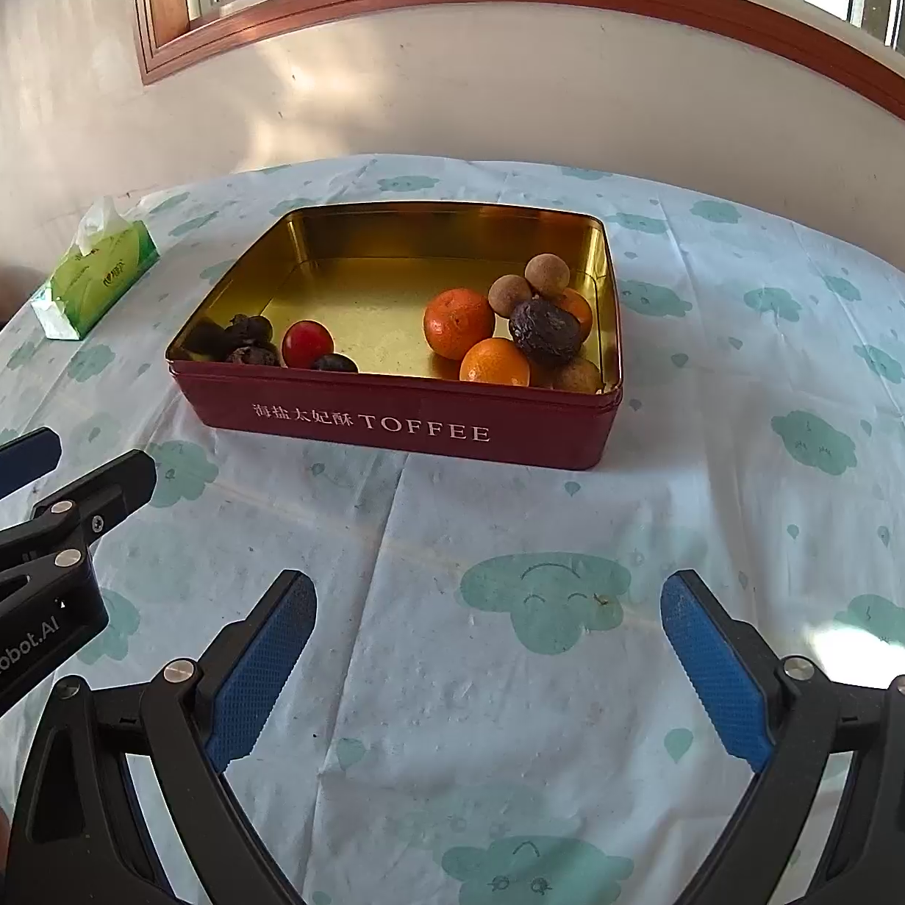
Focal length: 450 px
What's the camera depth reading for the dark wrinkled fruit near column 547, row 332?
a) 329 mm b) 136 mm c) 212 mm
=> c)
How far away from the viewer does the cloth near column 477, row 731 sit?
a) 99 mm b) 147 mm c) 67 mm
=> b)
What would you say the width of the dark wrinkled fruit near column 547, row 332 is?
a) 8 mm b) 38 mm c) 18 mm d) 80 mm
=> b)
